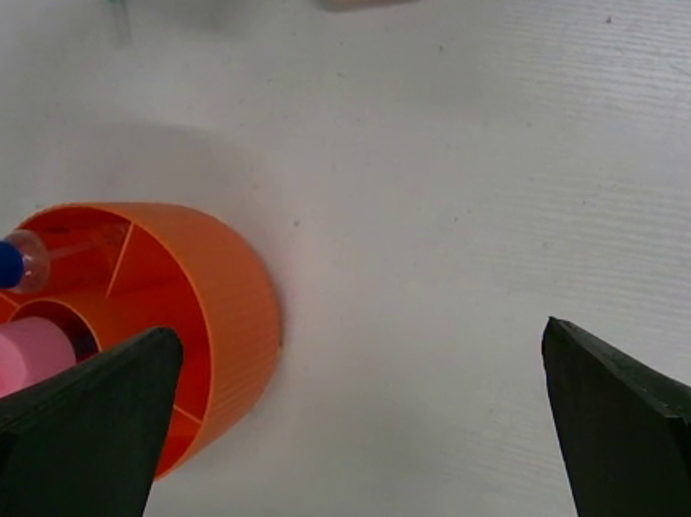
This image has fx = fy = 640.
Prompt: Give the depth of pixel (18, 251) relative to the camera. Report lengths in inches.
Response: Roughly 12.1 in from the viewpoint.

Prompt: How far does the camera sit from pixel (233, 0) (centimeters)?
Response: Maybe 38.4 cm.

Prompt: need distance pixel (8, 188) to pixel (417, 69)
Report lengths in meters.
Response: About 0.303 m, straight-line.

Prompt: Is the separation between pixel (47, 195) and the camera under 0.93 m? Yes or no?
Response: yes

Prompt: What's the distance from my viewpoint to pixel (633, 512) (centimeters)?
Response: About 9.5 cm from the camera.

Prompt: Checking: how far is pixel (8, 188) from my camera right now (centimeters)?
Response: 45.9 cm, roughly.

